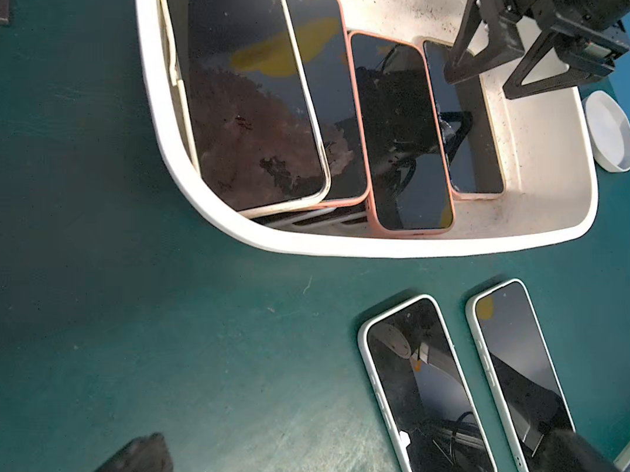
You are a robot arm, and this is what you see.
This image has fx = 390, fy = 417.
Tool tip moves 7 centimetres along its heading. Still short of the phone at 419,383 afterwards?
Yes
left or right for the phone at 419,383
Right
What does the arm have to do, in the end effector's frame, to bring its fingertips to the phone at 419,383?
Right 4.4 centimetres, down 14.1 centimetres, forward 14.0 centimetres
